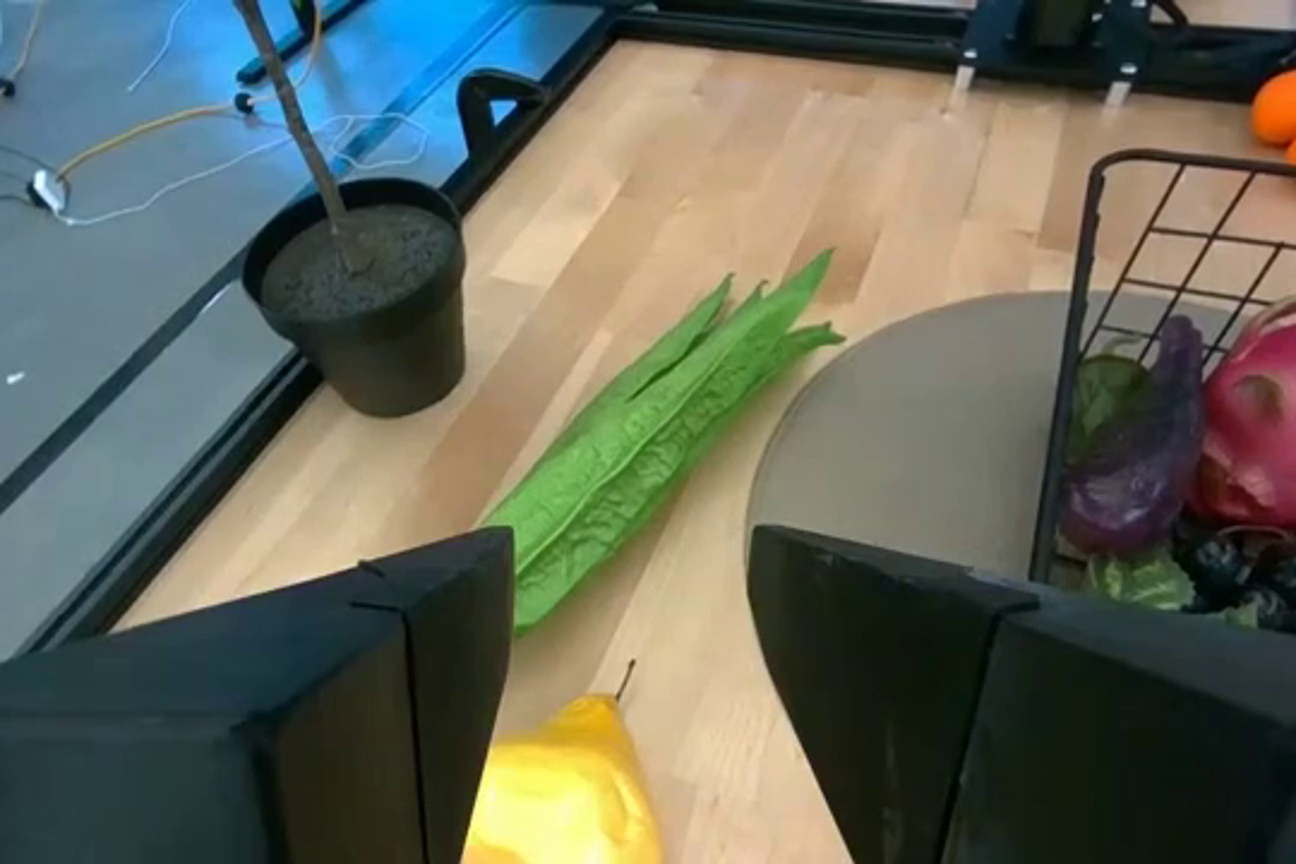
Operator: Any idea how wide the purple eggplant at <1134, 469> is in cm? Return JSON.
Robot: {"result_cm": 3.9}
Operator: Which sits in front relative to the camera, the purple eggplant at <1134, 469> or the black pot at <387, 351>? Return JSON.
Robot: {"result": "purple eggplant"}
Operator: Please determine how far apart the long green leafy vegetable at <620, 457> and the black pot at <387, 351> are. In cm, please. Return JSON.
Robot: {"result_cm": 15.3}
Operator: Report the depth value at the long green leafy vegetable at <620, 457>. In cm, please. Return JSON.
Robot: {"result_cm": 39.3}
